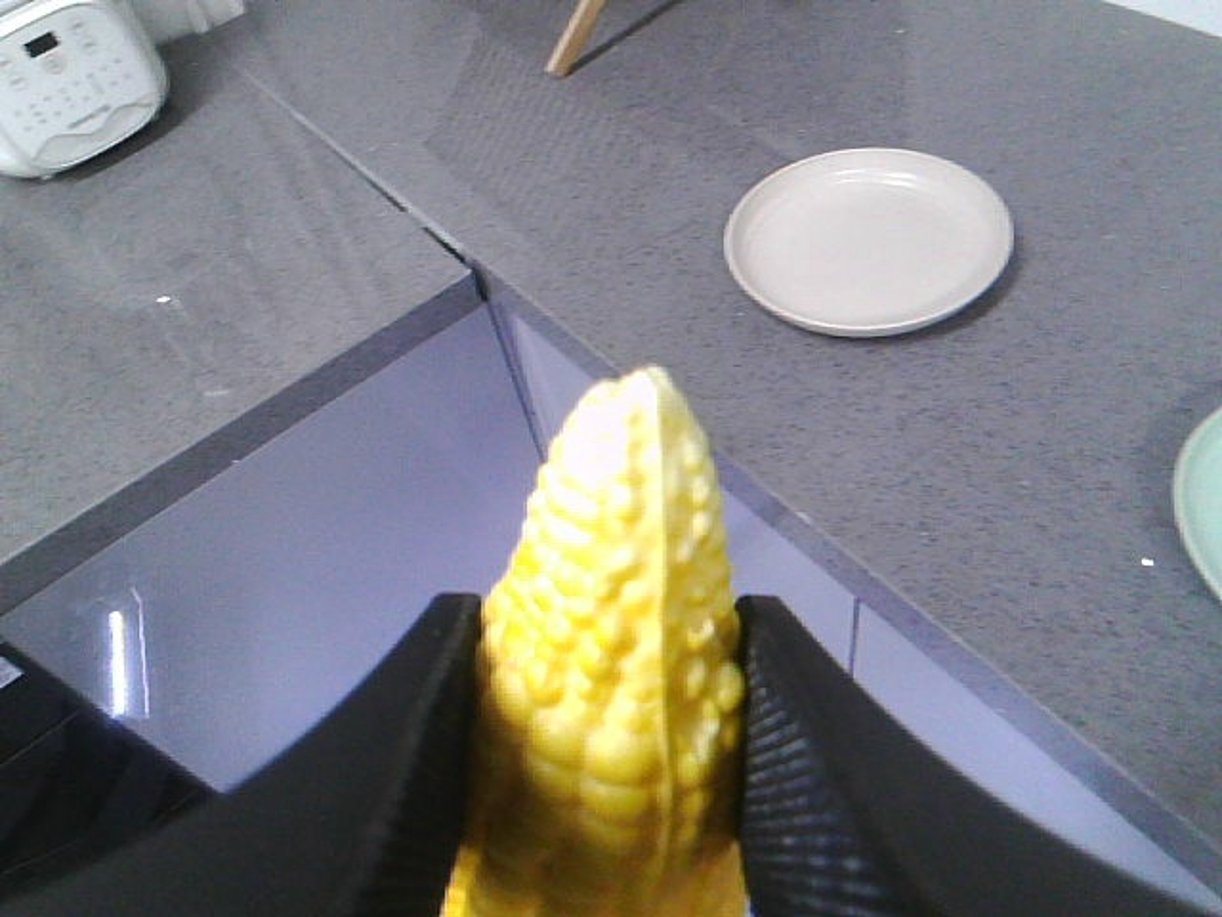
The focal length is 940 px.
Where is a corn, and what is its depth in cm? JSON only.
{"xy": [604, 749], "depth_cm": 9.9}
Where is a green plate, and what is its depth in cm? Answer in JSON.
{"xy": [1194, 516], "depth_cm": 50.6}
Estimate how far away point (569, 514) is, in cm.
10.1
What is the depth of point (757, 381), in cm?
64.3
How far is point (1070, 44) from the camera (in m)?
0.828
